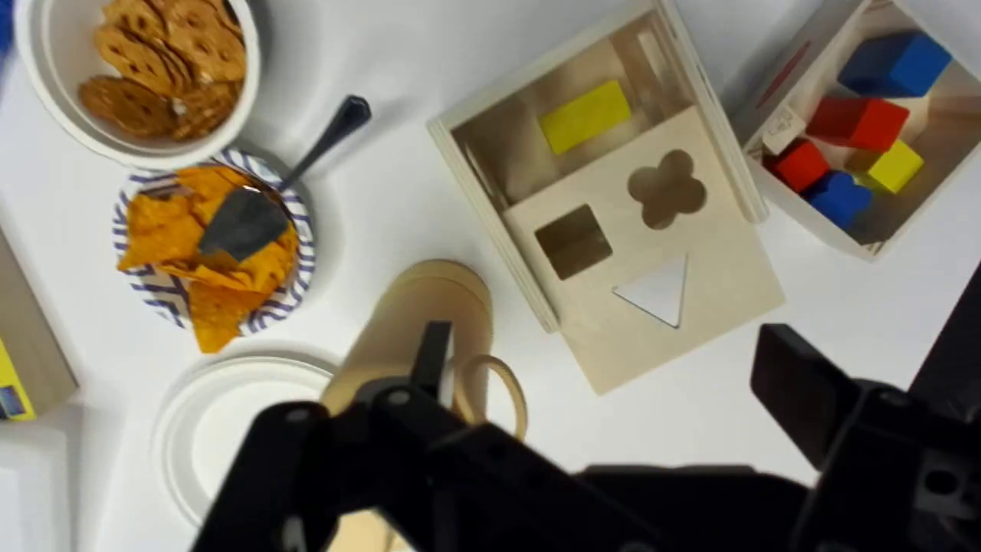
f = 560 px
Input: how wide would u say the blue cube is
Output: 0.042 metres
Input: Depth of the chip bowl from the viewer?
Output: 0.428 metres
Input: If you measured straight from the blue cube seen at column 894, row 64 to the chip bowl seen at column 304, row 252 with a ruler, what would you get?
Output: 0.428 metres
